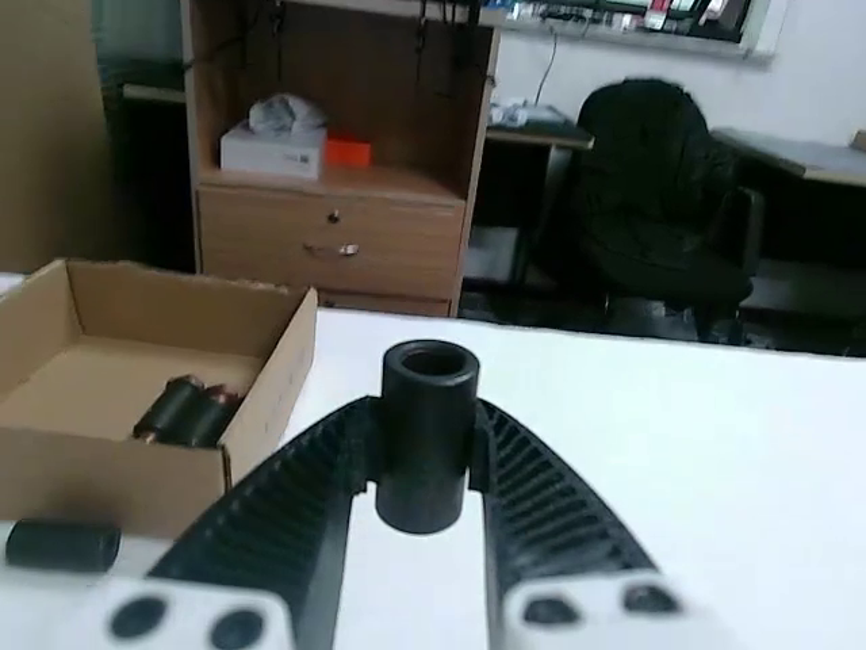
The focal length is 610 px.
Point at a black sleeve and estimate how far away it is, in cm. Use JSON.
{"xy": [429, 405], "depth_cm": 12.2}
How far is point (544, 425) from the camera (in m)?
0.343
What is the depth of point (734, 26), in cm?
193.5
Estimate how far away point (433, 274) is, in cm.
125.1
